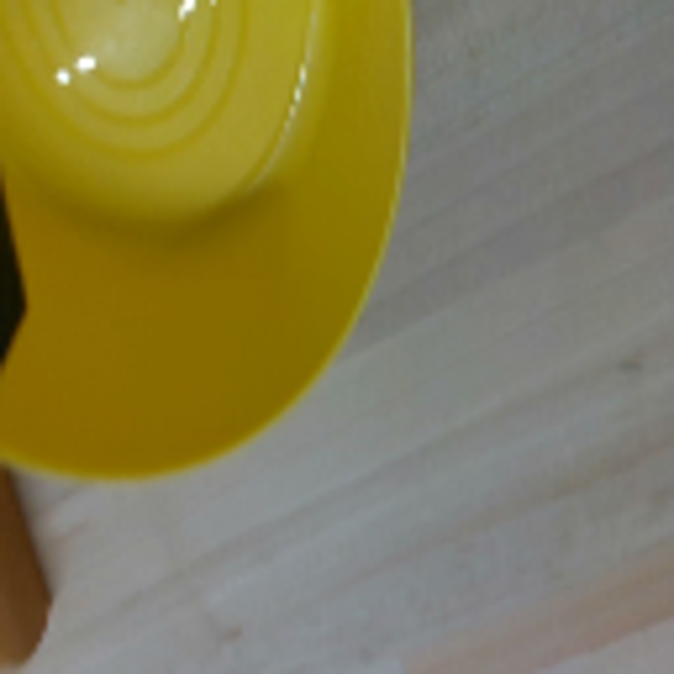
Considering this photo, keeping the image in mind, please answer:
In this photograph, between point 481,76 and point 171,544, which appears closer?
point 481,76

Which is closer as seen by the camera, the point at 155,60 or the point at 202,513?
the point at 155,60

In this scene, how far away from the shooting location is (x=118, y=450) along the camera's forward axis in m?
0.137

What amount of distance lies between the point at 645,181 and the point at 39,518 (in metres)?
0.191

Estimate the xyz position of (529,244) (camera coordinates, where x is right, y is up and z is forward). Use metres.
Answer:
(0.051, 0.018, 0.174)

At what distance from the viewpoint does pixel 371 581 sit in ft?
0.741

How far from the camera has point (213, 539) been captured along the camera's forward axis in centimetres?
21.4

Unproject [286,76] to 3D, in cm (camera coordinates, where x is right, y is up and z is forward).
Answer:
(-1.2, 4.5, 15.0)

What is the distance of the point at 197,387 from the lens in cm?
14.3

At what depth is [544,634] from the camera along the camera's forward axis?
0.240 m

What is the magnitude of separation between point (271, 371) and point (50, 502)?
0.345ft

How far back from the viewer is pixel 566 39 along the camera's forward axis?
6.01 inches

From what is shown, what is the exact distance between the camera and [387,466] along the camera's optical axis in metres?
0.204

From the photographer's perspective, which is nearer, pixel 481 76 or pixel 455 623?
pixel 481 76

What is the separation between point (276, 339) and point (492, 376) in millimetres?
78

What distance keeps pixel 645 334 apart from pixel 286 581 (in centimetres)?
12.8

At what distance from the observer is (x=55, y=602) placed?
0.222 meters

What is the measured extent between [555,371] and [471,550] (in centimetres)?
5.8

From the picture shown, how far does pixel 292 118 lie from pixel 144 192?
0.125ft

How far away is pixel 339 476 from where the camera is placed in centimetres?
20.5

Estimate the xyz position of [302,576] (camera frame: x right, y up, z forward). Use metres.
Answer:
(-0.012, -0.062, 0.223)
